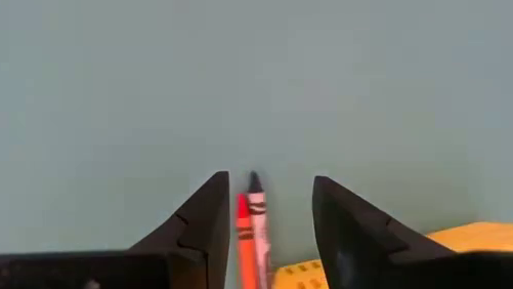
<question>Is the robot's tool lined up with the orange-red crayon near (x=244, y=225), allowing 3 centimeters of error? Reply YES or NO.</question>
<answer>NO</answer>
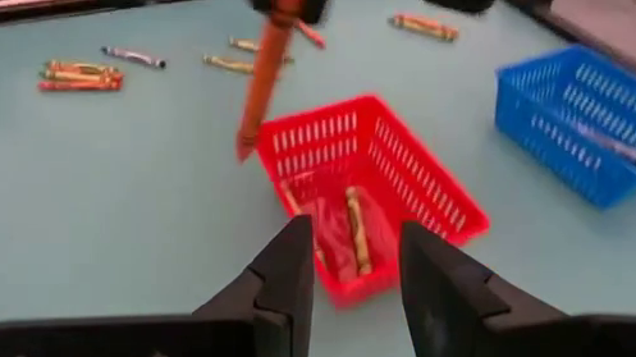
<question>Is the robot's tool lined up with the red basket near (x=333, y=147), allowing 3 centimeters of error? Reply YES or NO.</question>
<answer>NO</answer>
